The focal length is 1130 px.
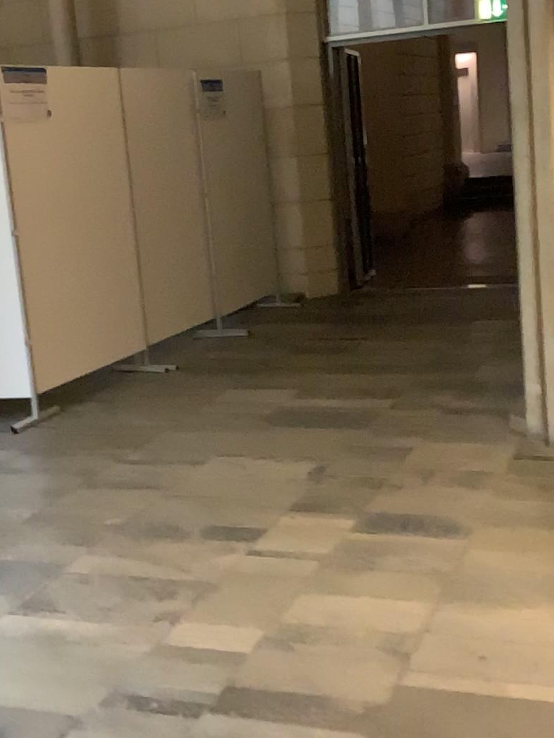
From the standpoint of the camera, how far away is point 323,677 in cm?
312

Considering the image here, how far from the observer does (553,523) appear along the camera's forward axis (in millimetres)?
4115

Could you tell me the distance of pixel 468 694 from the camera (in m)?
2.98

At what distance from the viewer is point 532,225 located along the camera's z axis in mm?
4854

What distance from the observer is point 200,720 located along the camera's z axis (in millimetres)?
2946

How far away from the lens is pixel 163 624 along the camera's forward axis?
352 cm

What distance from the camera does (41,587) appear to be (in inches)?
153

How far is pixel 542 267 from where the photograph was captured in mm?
4772

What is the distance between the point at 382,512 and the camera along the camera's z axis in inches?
171
